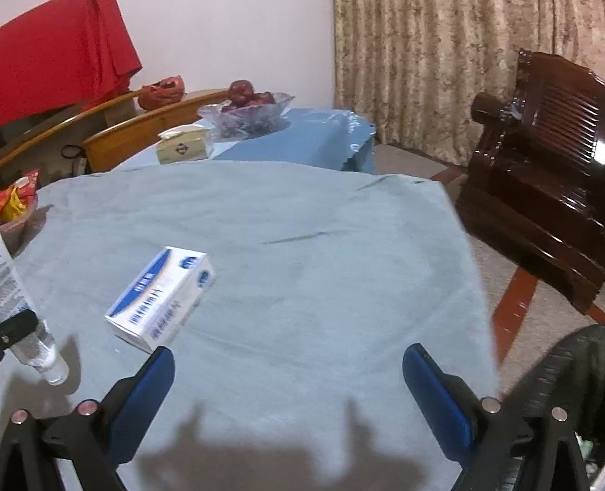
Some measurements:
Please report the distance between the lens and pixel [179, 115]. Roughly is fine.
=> Approx. 1190 mm.
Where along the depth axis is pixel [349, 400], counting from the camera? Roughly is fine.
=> Approx. 170 mm.
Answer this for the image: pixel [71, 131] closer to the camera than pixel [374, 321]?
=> No.
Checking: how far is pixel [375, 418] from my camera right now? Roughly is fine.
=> Approx. 156 mm.
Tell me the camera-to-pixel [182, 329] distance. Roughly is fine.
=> Approx. 226 mm.
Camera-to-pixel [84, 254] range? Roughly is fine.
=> Approx. 332 mm.
